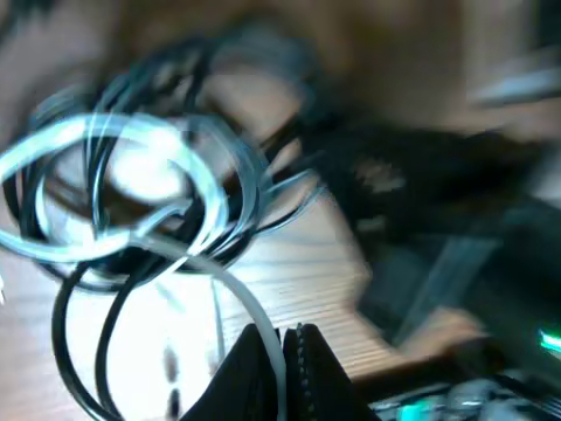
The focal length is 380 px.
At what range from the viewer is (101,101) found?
16.0 centimetres

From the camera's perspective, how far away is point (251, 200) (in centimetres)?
19.2

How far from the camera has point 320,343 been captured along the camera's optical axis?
8.1 cm

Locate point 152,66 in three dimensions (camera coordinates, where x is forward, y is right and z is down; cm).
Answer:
(16.1, -5.4, -6.1)

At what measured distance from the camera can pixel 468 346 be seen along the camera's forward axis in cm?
31.1

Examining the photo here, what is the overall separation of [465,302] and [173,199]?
0.13 meters

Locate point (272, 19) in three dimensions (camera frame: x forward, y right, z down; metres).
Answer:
(0.166, -0.003, -0.084)

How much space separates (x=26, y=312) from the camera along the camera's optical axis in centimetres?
19.4

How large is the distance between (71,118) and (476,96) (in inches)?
8.14

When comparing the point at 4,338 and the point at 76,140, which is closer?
the point at 76,140

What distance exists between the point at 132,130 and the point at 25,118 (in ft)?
0.14

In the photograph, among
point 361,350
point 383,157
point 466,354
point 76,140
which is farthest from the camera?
point 466,354

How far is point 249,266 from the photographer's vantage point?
219mm

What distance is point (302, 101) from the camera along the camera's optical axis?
18.6 centimetres

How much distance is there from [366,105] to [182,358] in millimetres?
184

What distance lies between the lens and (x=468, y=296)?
126 millimetres

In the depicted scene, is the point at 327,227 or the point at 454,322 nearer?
the point at 327,227
